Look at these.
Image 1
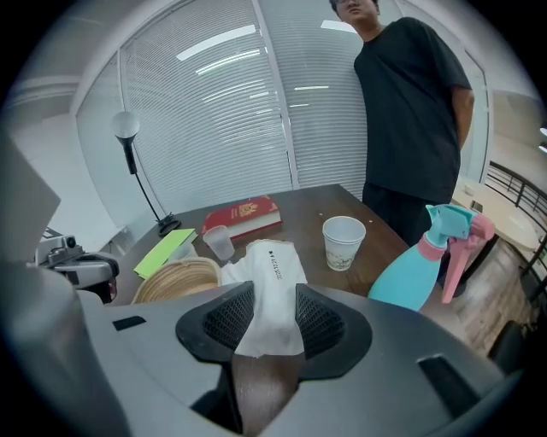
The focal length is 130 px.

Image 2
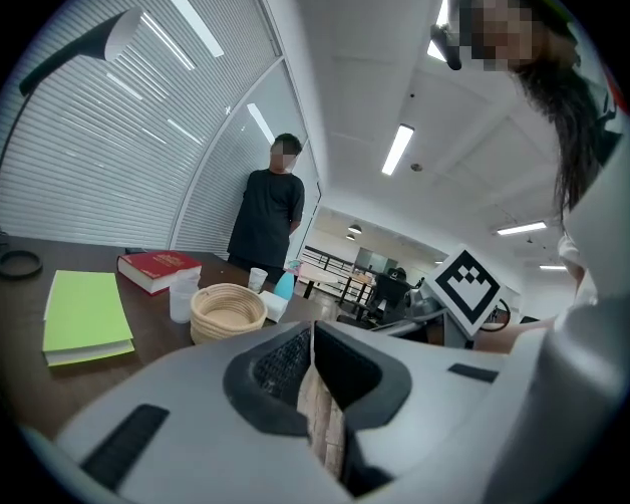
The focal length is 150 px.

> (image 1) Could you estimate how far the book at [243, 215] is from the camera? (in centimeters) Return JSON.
{"answer_cm": 42.3}
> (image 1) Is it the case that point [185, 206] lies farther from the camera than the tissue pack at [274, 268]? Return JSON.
{"answer": true}
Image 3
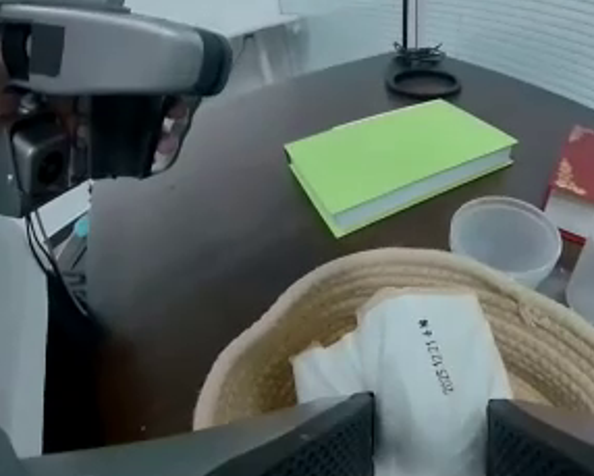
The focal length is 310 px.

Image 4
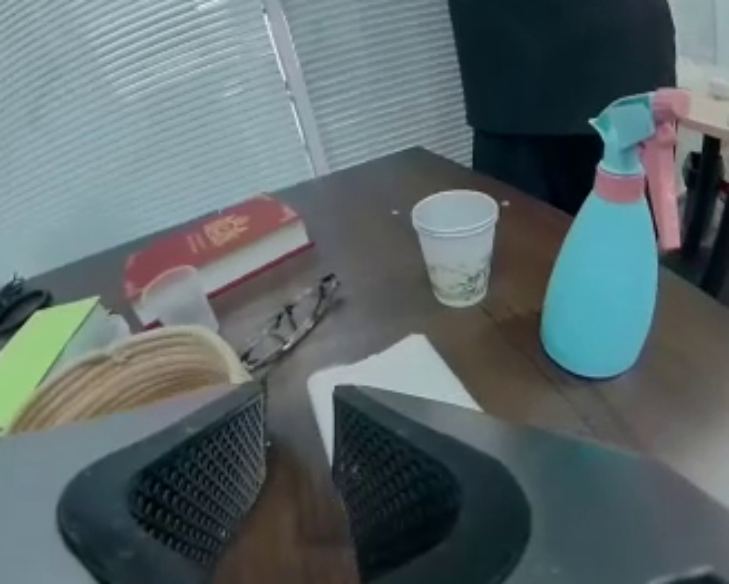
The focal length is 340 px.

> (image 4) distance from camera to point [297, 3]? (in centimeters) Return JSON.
{"answer_cm": 57.1}
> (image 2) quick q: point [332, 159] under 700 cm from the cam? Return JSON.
{"answer": true}
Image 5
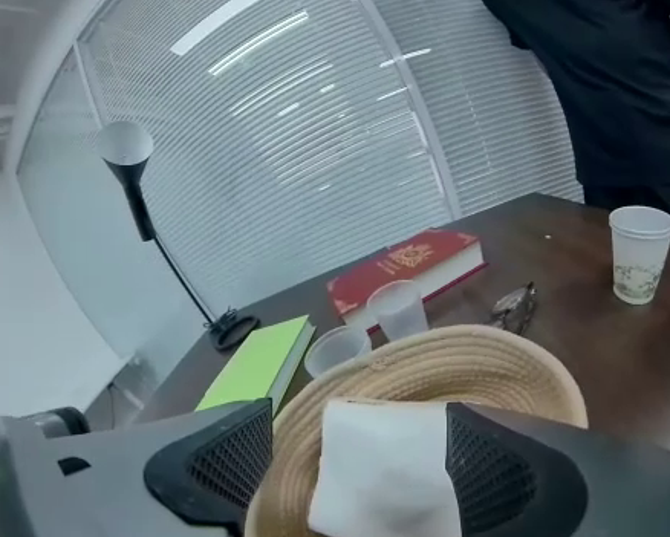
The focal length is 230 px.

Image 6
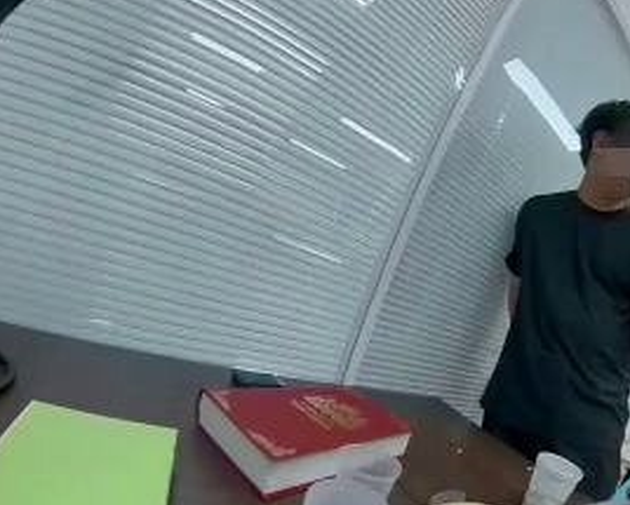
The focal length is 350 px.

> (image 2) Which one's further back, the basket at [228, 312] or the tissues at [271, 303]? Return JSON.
{"answer": "tissues"}
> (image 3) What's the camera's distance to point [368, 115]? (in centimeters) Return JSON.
{"answer_cm": 47.5}
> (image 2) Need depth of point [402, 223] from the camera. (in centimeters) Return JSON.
{"answer_cm": 349.8}
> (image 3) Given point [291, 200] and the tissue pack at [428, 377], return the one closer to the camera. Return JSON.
{"answer": "tissue pack at [428, 377]"}
